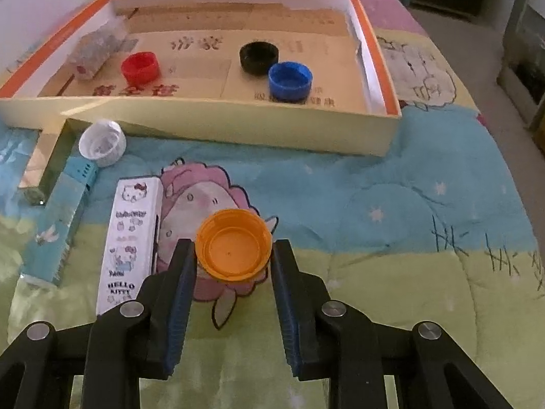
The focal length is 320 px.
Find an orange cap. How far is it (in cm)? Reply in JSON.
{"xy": [234, 251], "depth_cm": 12.1}
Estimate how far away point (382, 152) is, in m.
0.176
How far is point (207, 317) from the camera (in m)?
0.128
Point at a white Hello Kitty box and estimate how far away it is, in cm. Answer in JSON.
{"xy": [131, 241], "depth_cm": 14.3}
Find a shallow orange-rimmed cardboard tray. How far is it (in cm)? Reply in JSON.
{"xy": [241, 127], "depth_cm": 18.1}
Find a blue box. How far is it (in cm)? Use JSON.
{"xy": [61, 219], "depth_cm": 15.4}
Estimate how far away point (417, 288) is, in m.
0.127
